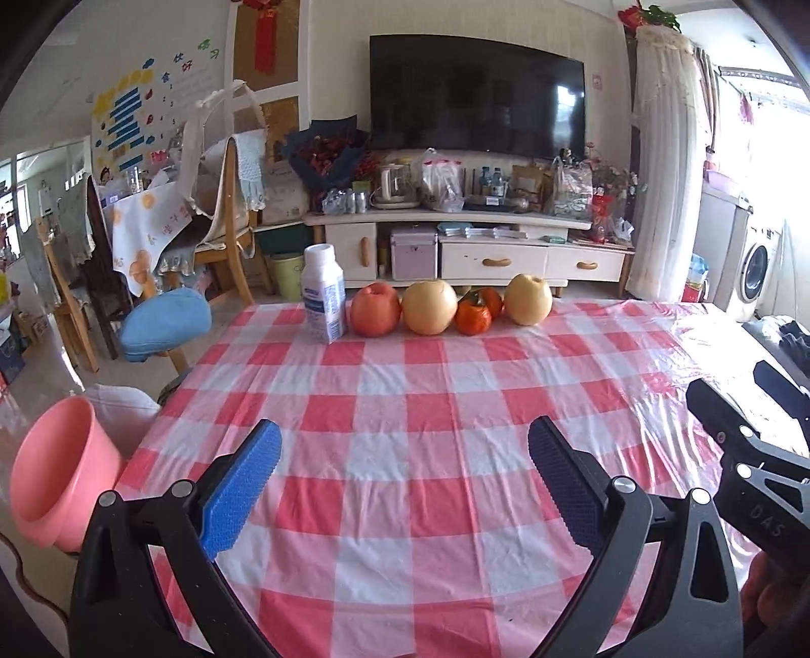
The breadth of the white drink bottle at x=324, y=294 is about 0.059 meters.
Of the blue stool at x=167, y=322 and the TV cabinet at x=456, y=253, the one in front from the camera's view is the blue stool.
Between the red apple at x=376, y=310 and the checked table at x=405, y=430, the object deeper in the scene is the red apple.
The red apple at x=376, y=310 has a width of 0.078 meters.
Between the large TV at x=476, y=91 and the yellow pear at x=429, y=307, the greater distance from the camera belongs to the large TV.
